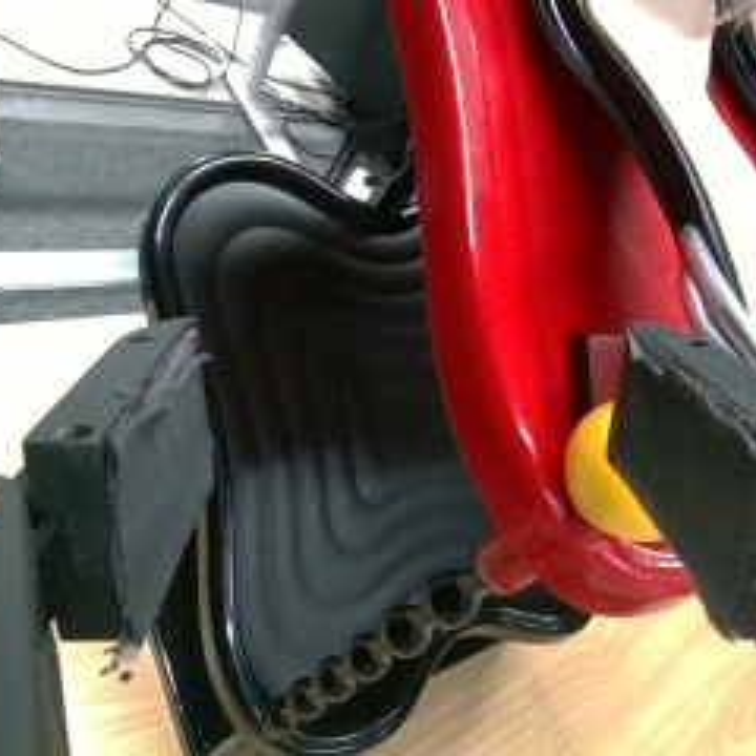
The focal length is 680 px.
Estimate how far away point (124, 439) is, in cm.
7.5
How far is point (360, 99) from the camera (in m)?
2.107
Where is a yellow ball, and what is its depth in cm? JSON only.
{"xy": [606, 505], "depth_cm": 14.5}
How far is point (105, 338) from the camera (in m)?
0.518
